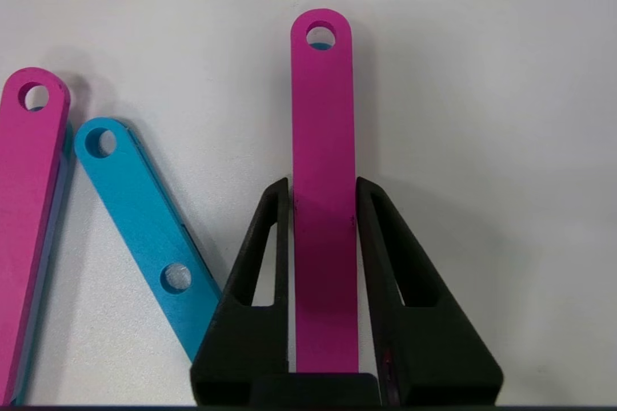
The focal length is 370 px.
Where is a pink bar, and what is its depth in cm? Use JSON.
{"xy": [324, 167], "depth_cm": 11.6}
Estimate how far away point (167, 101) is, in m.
0.127
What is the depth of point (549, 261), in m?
0.127
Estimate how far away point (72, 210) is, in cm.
12.7
